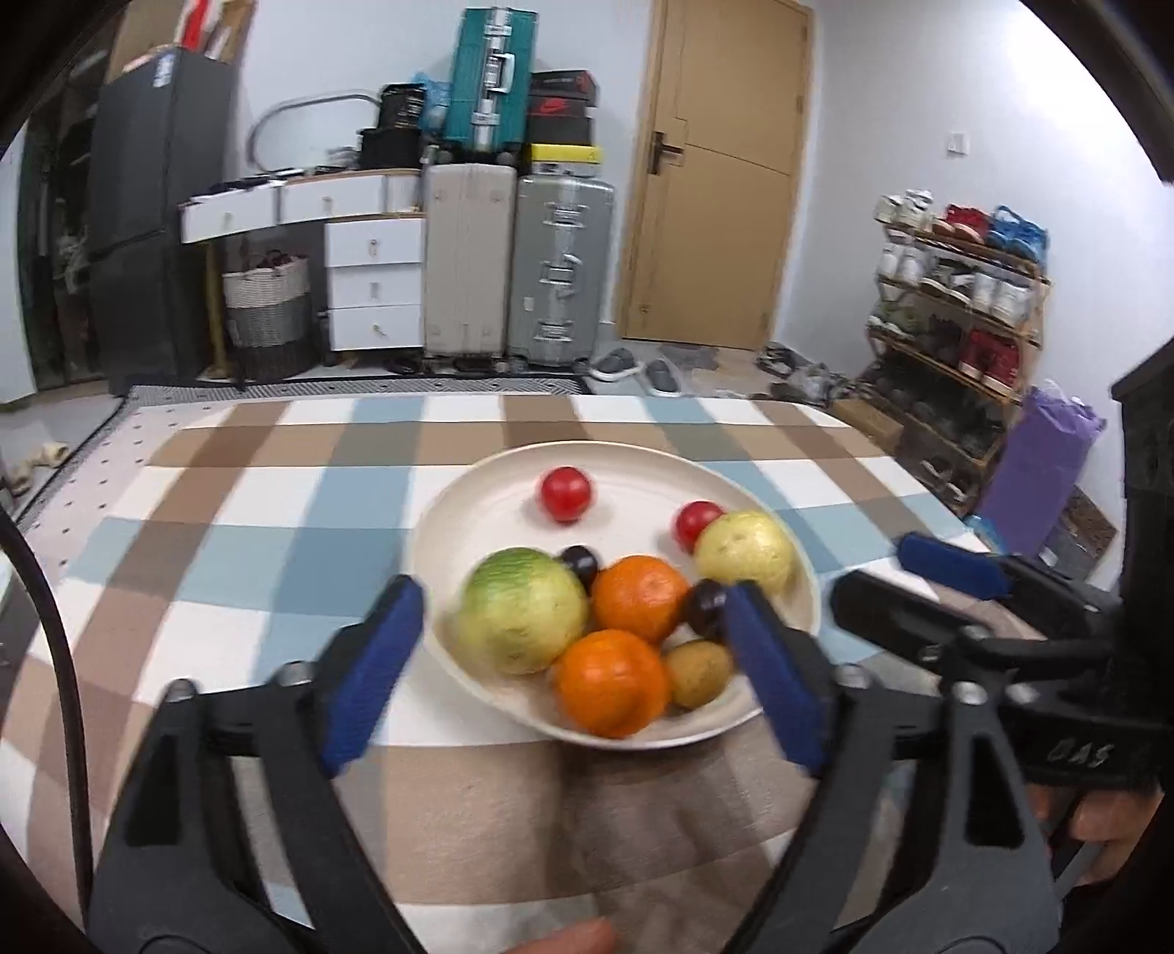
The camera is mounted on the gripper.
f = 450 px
> Quick one: is the glossy red tomato @ column 564, row 492 under 0.07 metres wide?
yes
> Along the viewing direction, how far away is the glossy red tomato @ column 564, row 492, in m? Leave out the unit.
0.264
> Guess how far the shoe rack @ column 907, row 236 is from the lens. (in m) Leave out the unit.
1.270
